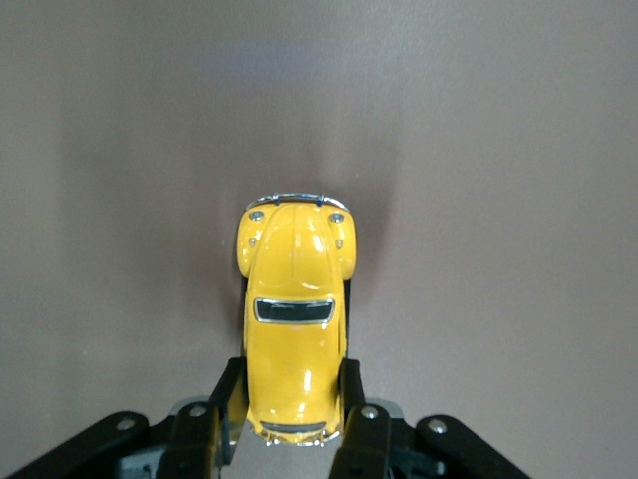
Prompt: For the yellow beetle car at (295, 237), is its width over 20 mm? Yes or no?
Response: yes

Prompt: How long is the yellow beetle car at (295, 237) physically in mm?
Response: 96 mm

